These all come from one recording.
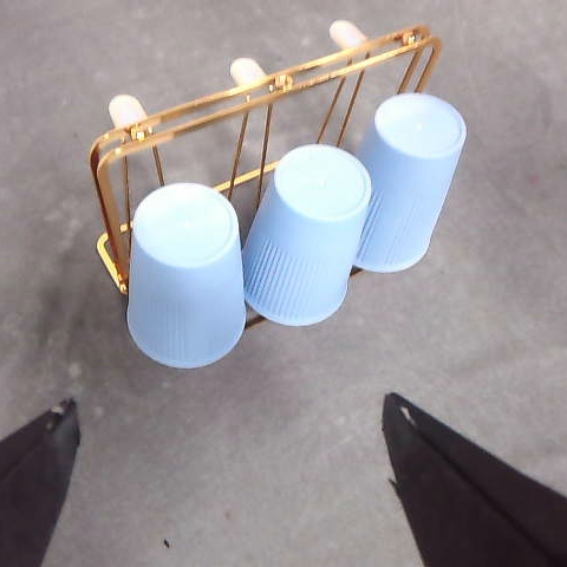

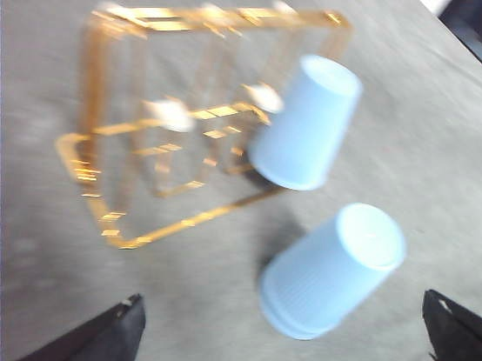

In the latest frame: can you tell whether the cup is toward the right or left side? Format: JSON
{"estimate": "right"}

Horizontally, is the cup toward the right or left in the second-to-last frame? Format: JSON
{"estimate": "left"}

